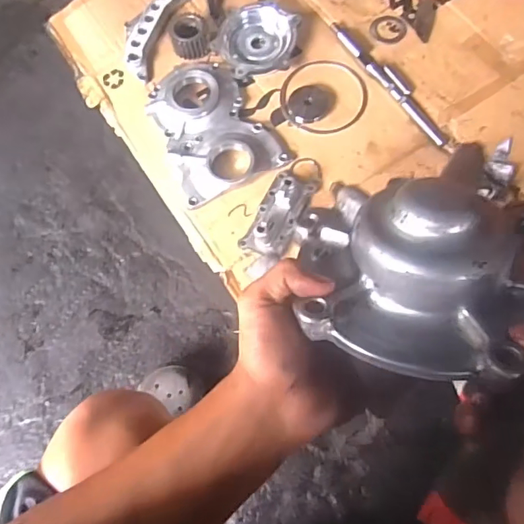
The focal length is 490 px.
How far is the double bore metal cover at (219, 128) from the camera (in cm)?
94.3
